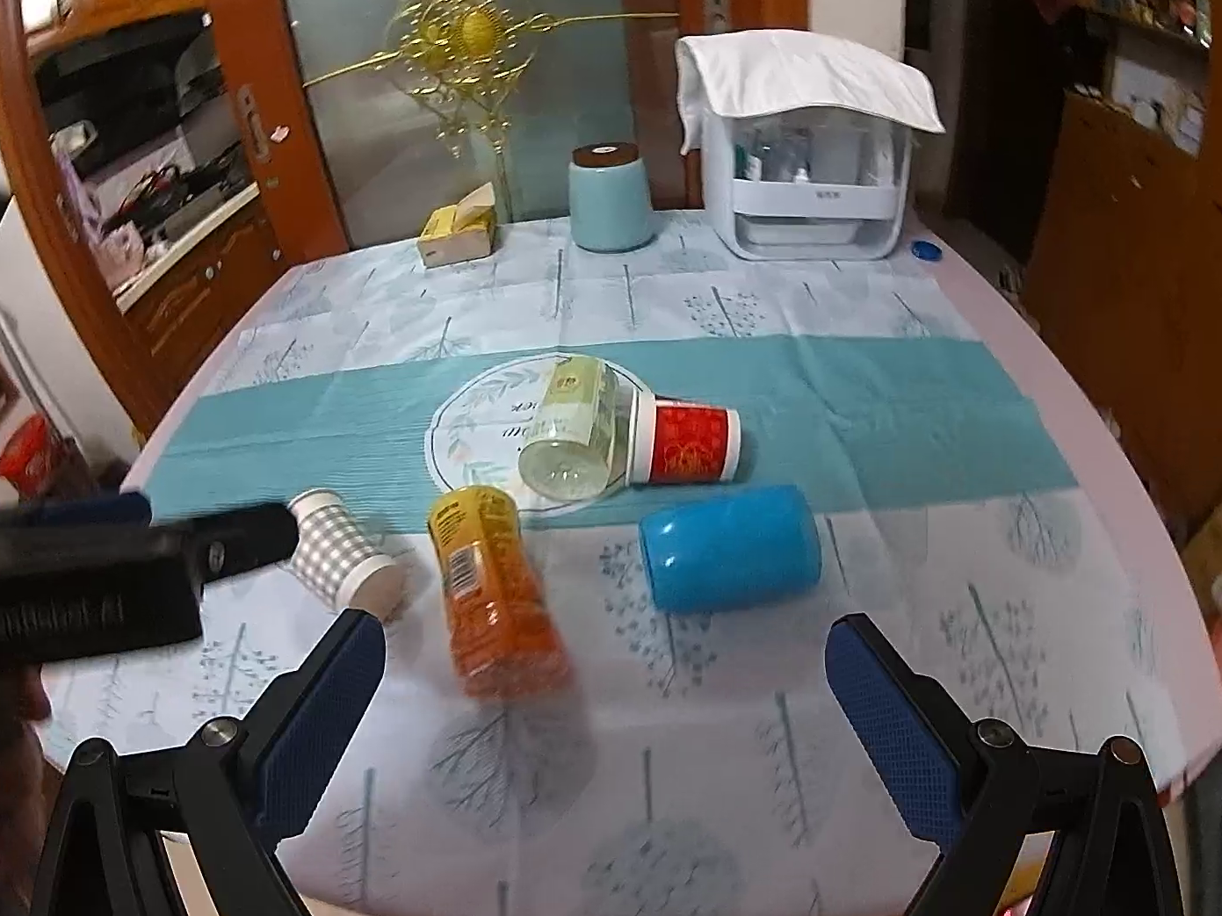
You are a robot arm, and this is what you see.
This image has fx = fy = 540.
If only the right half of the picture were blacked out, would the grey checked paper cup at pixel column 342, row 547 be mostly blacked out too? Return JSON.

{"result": "no"}

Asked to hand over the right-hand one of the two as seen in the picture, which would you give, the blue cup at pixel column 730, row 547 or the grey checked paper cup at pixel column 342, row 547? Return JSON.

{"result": "the blue cup"}

